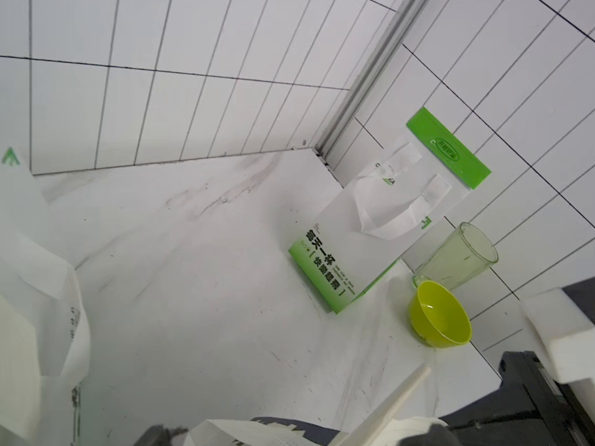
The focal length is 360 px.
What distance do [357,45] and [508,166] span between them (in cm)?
34.3

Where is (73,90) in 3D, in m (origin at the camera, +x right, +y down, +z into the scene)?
(-0.258, -0.142, 0.411)

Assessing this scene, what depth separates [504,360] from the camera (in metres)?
0.241

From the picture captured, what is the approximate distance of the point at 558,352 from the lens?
163 mm

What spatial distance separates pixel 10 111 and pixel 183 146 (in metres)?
0.238

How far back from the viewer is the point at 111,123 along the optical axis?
0.472 m

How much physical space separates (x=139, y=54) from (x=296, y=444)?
428 millimetres

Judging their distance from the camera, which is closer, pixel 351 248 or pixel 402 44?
pixel 351 248

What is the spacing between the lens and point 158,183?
52.2 centimetres

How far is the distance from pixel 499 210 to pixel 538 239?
0.077 meters

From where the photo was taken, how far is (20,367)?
16.9cm

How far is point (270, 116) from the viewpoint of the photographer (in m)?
0.674

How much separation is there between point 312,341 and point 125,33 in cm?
41.8

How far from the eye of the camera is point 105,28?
38.8 centimetres

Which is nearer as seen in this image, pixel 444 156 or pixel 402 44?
pixel 444 156

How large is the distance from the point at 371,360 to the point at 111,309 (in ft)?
1.160

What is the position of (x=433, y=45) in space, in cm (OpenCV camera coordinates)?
(25.5, -31.1, 69.3)

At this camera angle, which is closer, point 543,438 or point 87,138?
point 543,438

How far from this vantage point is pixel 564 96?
0.580m

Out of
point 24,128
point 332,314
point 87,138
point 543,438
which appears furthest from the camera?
point 332,314

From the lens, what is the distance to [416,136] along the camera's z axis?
48.3 cm

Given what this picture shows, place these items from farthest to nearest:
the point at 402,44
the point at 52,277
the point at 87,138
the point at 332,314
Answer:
the point at 402,44 > the point at 332,314 > the point at 87,138 > the point at 52,277

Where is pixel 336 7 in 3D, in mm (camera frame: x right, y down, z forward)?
(62, -319, 584)
